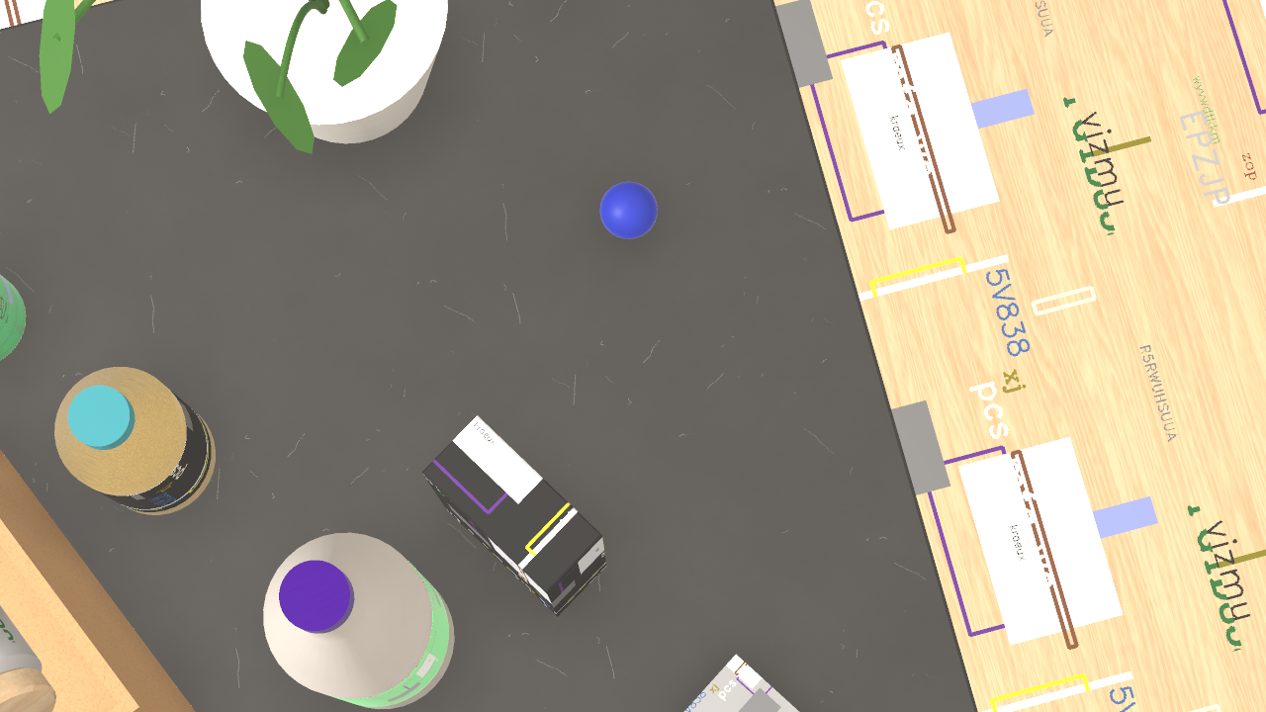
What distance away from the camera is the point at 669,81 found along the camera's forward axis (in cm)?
144.5

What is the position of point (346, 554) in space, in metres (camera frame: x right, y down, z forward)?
(-0.130, 0.090, 1.187)

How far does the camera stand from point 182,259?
1429mm

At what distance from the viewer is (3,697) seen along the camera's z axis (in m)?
1.264

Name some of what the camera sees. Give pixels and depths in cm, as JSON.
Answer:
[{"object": "box", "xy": [517, 515], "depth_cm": 123.4}]

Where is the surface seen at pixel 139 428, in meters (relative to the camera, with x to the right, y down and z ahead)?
(-0.242, 0.036, 1.280)

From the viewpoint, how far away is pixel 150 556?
140.2 centimetres

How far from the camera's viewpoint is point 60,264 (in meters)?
1.429

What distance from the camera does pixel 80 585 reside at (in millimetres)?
1324

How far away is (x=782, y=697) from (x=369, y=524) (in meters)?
0.240

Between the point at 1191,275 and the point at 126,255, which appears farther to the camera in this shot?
the point at 1191,275

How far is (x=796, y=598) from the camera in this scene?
4.585 ft

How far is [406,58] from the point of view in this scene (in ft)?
4.363

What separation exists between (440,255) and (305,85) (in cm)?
14.5

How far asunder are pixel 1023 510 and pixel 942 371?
0.143 m

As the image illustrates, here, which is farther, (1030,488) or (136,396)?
(1030,488)

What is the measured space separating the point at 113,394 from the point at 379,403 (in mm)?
192

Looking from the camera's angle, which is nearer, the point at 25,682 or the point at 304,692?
the point at 25,682
